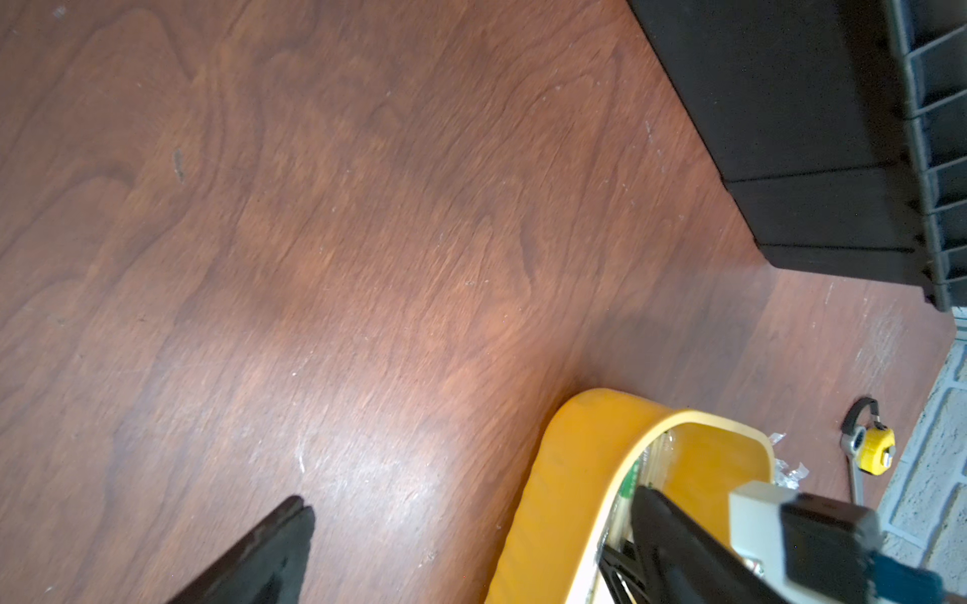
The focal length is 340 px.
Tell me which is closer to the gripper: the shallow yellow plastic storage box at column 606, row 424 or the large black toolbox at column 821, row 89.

the shallow yellow plastic storage box

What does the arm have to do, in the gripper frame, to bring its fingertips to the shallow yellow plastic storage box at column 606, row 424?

right by 6.7 cm, then down by 4.4 cm, then forward by 6.9 cm

